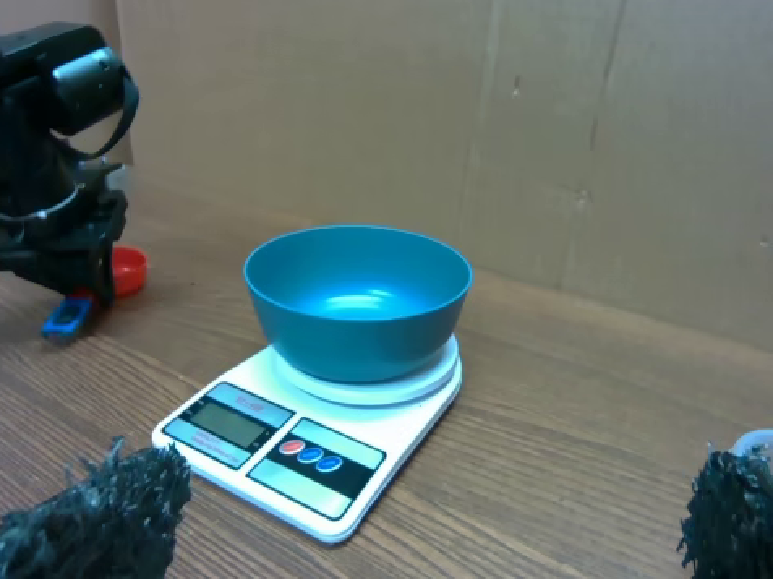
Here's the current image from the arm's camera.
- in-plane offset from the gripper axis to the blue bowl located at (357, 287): 8.0 cm left, then 12.7 cm down
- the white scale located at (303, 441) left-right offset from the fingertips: 9.2 cm left
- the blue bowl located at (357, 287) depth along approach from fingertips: 35.6 cm
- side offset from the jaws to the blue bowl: 8.0 cm left
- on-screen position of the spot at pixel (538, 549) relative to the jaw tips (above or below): below
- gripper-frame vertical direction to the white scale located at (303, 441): down
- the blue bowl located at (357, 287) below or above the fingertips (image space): above
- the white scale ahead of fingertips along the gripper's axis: 19.3 cm
